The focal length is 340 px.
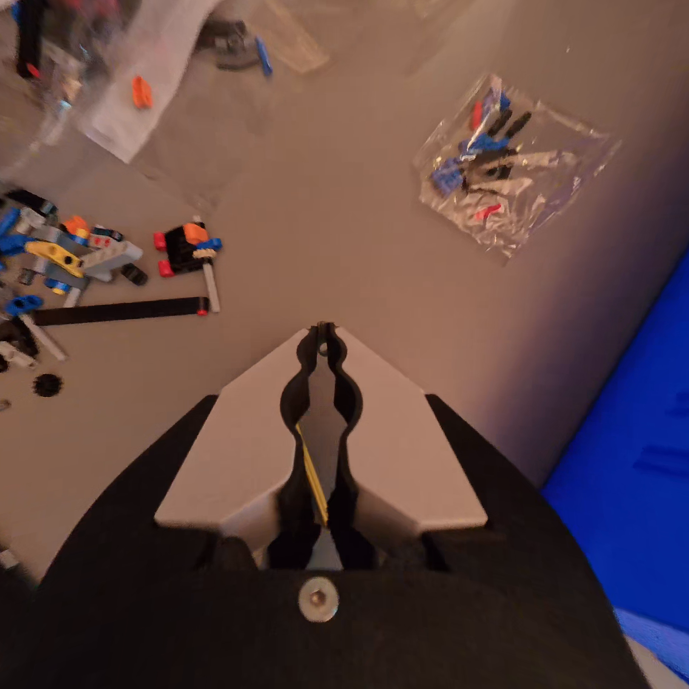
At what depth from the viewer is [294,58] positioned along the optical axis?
0.221 metres

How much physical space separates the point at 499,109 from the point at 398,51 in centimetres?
7.2

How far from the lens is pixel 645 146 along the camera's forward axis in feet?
0.696

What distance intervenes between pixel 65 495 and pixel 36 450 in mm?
31

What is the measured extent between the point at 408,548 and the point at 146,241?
21.8cm

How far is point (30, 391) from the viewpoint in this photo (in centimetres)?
18.7

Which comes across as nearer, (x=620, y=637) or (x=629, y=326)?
(x=620, y=637)

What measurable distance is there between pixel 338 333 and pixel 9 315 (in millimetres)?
202

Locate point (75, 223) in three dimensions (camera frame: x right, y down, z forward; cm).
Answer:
(-16.0, -7.0, 19.6)

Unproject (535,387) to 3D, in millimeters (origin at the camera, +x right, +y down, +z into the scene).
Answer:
(100, 24, 189)

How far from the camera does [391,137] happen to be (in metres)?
0.214

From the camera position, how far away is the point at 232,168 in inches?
8.29

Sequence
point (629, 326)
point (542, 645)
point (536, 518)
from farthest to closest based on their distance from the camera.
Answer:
point (629, 326) → point (536, 518) → point (542, 645)

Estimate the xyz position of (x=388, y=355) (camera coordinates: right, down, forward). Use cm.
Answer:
(2.3, 0.7, 19.2)

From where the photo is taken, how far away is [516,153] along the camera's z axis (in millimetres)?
211

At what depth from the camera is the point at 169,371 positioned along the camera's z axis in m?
0.190

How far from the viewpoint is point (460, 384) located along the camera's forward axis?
18.9 centimetres

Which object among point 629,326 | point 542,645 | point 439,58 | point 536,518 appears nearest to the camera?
point 542,645

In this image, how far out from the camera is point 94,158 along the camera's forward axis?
0.211 meters

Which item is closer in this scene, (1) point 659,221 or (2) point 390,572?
(2) point 390,572

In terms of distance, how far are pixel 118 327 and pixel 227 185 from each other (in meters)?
0.107

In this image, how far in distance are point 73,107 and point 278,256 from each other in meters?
0.148

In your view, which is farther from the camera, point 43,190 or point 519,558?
point 43,190
